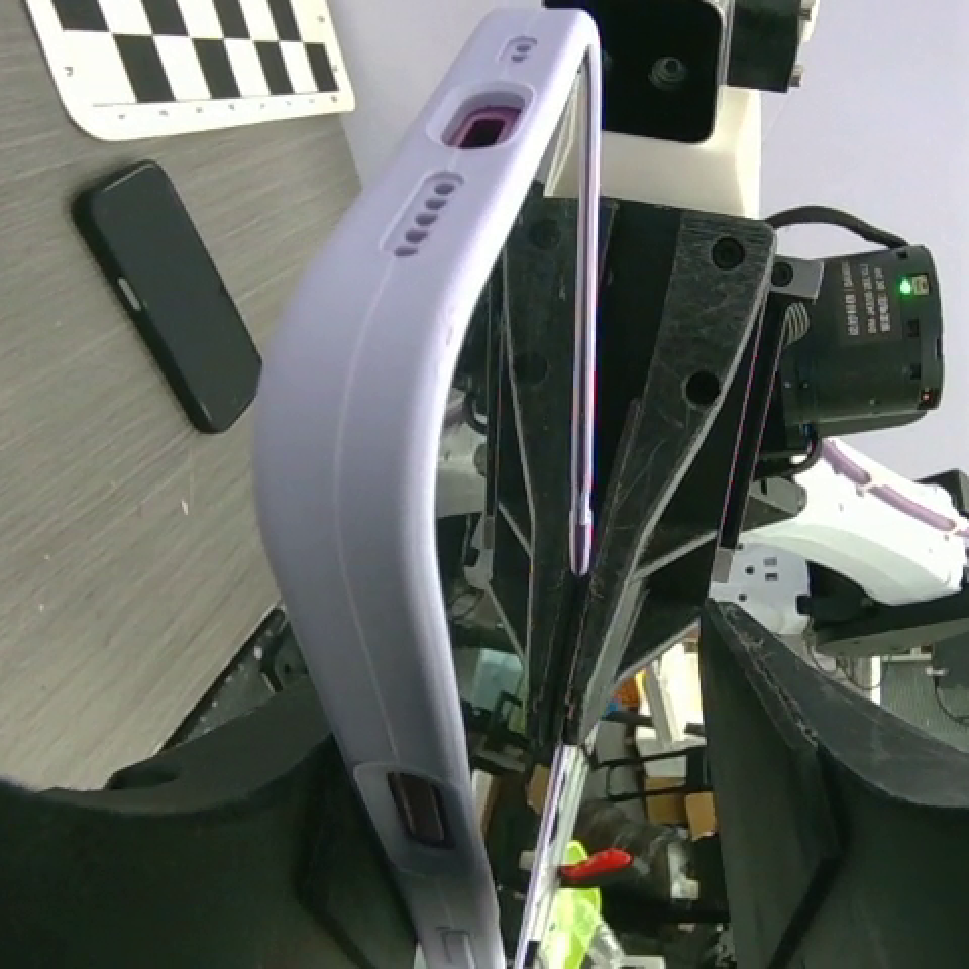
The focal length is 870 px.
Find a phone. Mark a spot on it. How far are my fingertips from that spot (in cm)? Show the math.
Where the fingertips would meet: pixel (570, 594), depth ≈ 14.9 cm
Phone: pixel (128, 212), depth ≈ 47.4 cm
Forward = object depth - fingertip depth = 47.4 - 14.9 = 32.5 cm
Right of the fingertips ≈ -25.0 cm
Down from the fingertips ≈ -16.8 cm
Total distance = √(forward² + right² + down²) = √(32.5² + (-25.0)² + (-16.8)²) = 44.3 cm
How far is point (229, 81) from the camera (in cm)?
59.0
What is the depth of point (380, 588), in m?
0.062
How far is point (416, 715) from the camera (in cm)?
7.0
